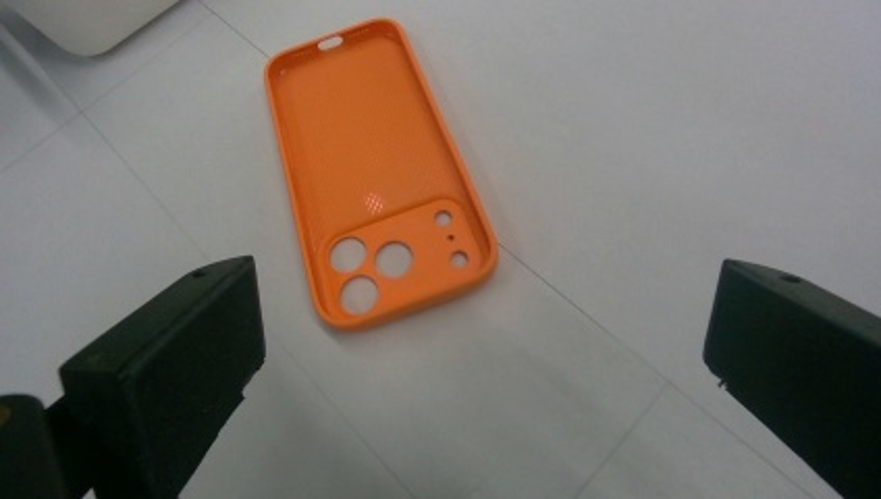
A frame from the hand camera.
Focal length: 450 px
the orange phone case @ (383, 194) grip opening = 7.7 cm
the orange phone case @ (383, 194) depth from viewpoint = 20.3 cm
